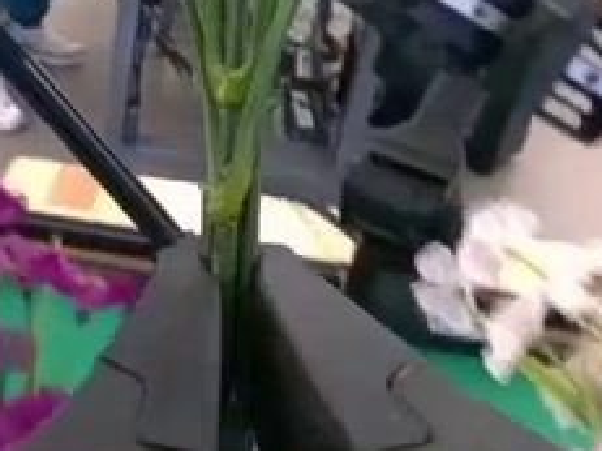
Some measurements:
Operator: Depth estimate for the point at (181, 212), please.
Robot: Around 77.3 cm.
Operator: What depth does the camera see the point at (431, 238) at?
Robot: The depth is 63.7 cm.
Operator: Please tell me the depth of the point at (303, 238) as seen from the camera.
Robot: The camera is 78.0 cm from the point at (303, 238).
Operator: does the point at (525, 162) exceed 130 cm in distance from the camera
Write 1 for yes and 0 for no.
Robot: 1
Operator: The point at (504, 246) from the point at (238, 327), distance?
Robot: I get 26.7 cm.
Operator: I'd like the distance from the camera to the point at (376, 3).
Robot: The point at (376, 3) sits about 40.3 cm away.
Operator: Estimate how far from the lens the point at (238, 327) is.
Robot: Its depth is about 9.5 cm.
